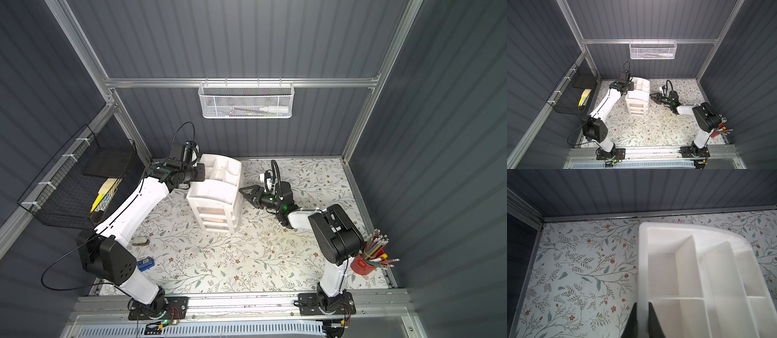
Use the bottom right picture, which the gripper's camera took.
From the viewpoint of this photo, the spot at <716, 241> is 14.9 centimeters away.
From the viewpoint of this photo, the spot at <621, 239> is 38.3 centimeters away.
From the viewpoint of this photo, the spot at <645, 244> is 10.7 centimeters away.
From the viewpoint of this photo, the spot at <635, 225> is 40.6 centimeters away.
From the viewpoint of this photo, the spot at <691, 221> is 42.4 centimeters away.
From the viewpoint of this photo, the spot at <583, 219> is 40.8 centimeters away.
